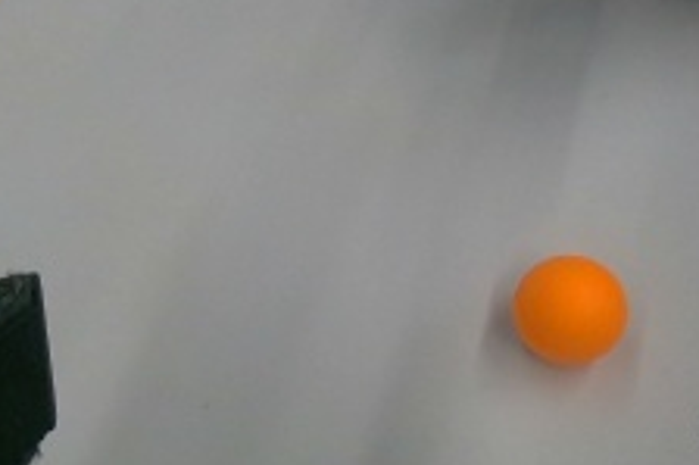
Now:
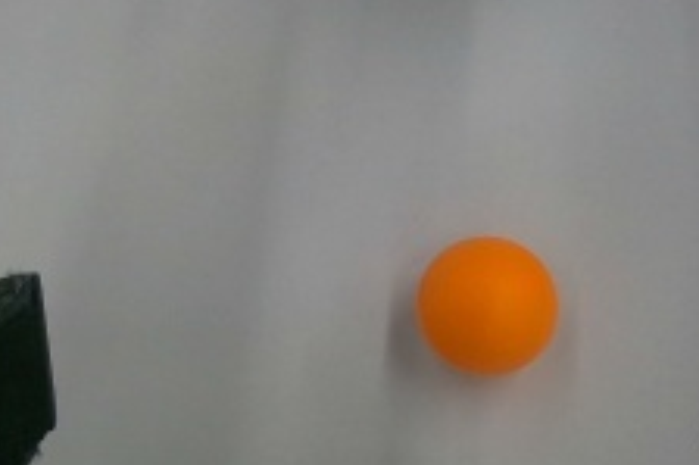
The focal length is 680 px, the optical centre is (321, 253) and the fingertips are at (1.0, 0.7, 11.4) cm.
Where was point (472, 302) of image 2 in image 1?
[555, 302]
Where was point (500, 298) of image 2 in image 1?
[579, 301]
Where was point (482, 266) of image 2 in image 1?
[566, 276]
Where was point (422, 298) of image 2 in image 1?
[517, 299]
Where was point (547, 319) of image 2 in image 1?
[618, 321]
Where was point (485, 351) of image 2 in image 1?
[564, 337]
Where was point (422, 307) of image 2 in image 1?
[516, 306]
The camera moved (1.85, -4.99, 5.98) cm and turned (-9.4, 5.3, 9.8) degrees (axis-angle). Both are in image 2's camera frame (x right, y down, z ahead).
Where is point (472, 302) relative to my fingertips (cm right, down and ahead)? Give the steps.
Same point in image 1: (555, 302)
Lens distortion: small
Corrected for the turn = (555, 302) rotated by (9.4, -5.3, -9.8) degrees = (483, 156)
Disparity in y = 156 - 302 = -146 px
Pixels from centre = 156 - 253 = -97 px
Depth = (focal length * move down - pixels from centre * move ahead) / disparity = (680 * (-4.99) - (-97) * 5.98) / (-146) = (-3393.2 - (-580.06)) / (-146) = -2813.14 / (-146) = 19.3 cm
Right of the camera = (x - centre x) * depth / focal length = (472 - 321) * 19.3 / 680 = 4.3 cm
Down from the camera = (y - centre y) * depth / focal length = (302 - 253) * 19.3 / 680 = 1.4 cm
Offset = (right, down, depth) - fingertips = (4.3, 1.4, 19.3) - (1.0, 0.7, 11.4) = (3.3, 0.7, 7.9) cm
Between the fingers? no
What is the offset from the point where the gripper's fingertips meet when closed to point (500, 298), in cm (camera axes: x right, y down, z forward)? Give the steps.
Same point in image 1: (579, 301)
Lens distortion: small
Corrected for the turn = (579, 301) rotated by (9.4, -5.3, -9.8) degrees = (506, 151)
Disparity in y = 151 - 298 = -147 px
Pixels from centre = 151 - 253 = -102 px
Depth = (focal length * move down - pixels from centre * move ahead) / disparity = (680 * (-4.99) - (-102) * 5.98) / (-147) = (-3393.2 - (-609.96)) / (-147) = -2783.24 / (-147) = 18.9 cm
Right of the camera = (x - centre x) * depth / focal length = (500 - 321) * 18.9 / 680 = 5.0 cm
Down from the camera = (y - centre y) * depth / focal length = (298 - 253) * 18.9 / 680 = 1.3 cm
Offset = (right, down, depth) - fingertips = (5.0, 1.3, 18.9) - (1.0, 0.7, 11.4) = (4.0, 0.6, 7.5) cm
Between the fingers? no
